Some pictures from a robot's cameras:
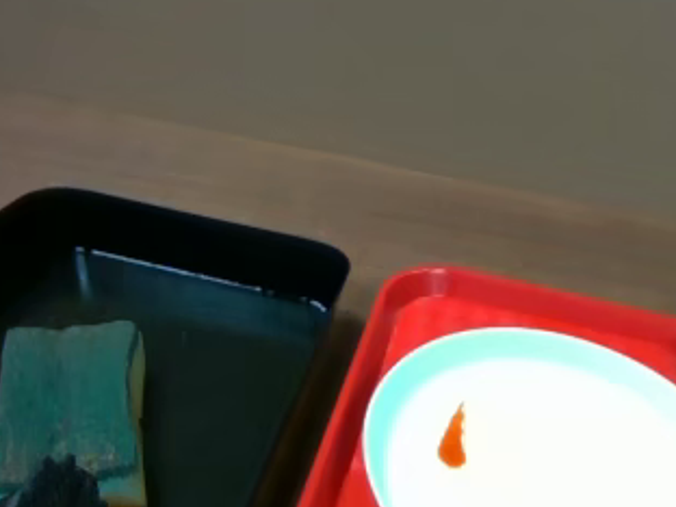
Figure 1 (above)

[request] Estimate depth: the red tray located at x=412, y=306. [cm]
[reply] approximately 42.8 centimeters
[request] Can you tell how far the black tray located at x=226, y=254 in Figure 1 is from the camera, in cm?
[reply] approximately 41.9 centimeters
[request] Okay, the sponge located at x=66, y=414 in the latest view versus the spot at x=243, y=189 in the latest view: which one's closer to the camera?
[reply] the sponge located at x=66, y=414 in the latest view
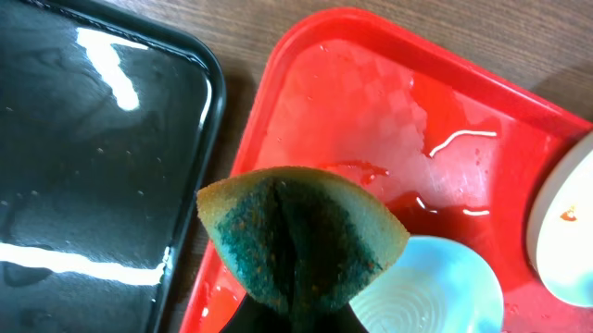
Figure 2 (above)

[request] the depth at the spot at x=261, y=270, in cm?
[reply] approximately 6.8 centimeters
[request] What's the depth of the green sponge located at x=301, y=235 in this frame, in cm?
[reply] approximately 7.1 centimeters
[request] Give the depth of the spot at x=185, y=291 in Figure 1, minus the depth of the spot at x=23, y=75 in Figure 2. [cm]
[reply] 26.2 centimeters
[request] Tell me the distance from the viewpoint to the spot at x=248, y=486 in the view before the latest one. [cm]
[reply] approximately 30.2 centimeters
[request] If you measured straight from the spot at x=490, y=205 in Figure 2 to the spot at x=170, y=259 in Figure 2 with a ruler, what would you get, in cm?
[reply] approximately 23.9 centimeters
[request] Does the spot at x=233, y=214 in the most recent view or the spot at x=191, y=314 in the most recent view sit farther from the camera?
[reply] the spot at x=191, y=314 in the most recent view
